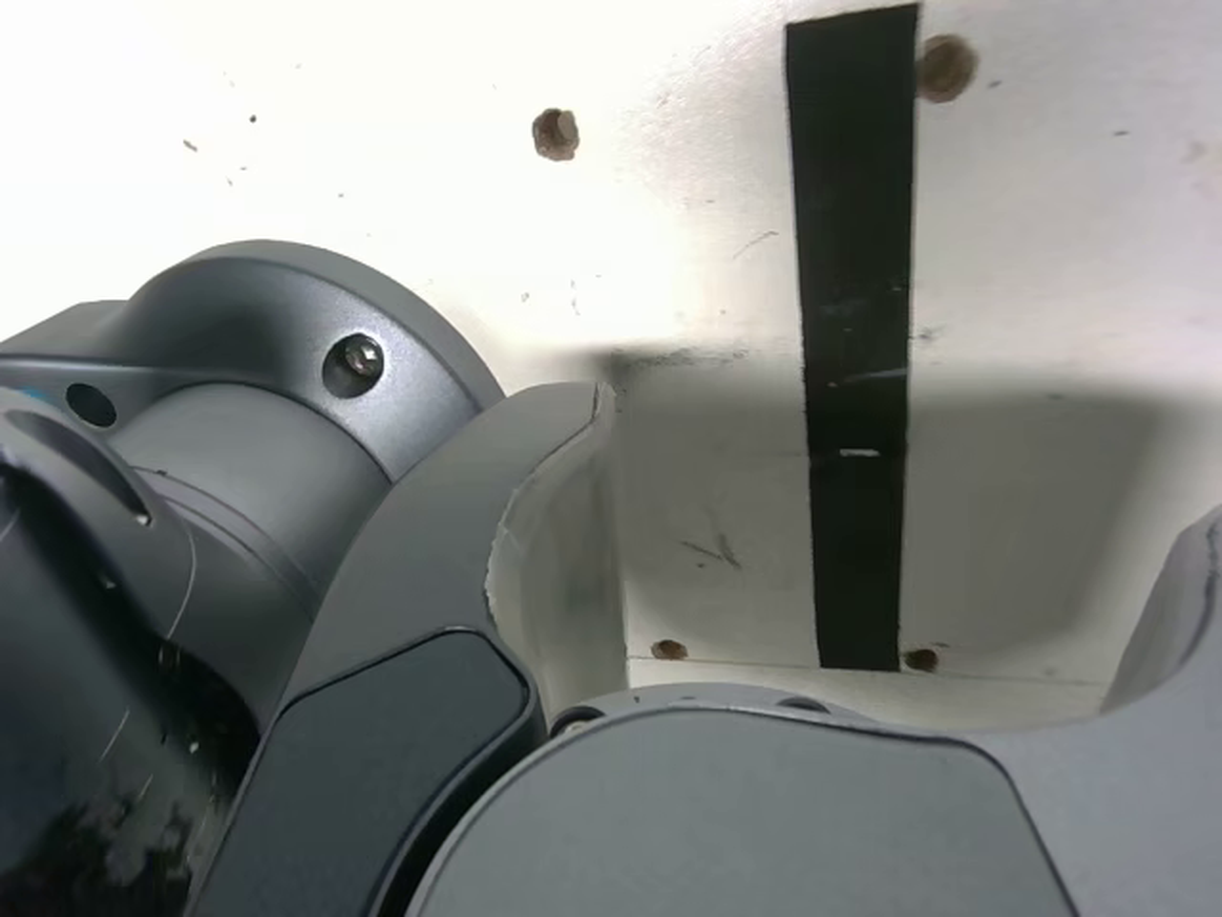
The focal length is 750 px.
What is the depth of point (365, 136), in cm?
14.1
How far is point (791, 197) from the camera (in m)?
0.130
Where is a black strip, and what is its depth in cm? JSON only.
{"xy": [850, 71], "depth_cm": 11.7}
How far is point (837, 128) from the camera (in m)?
0.123
